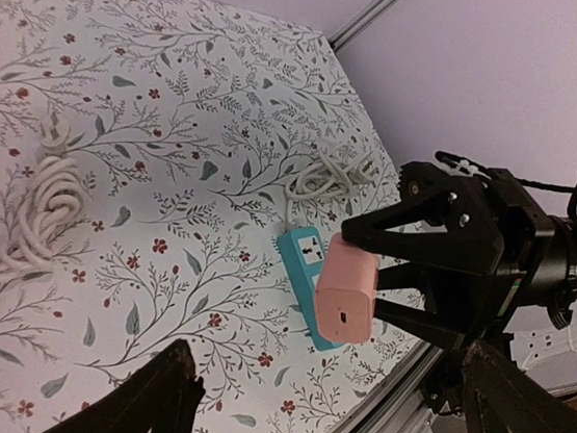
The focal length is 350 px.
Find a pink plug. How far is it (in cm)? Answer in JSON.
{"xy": [347, 289], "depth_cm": 15.5}
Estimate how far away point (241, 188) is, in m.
0.45
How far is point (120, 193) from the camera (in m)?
0.33
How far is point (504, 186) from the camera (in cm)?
17.7
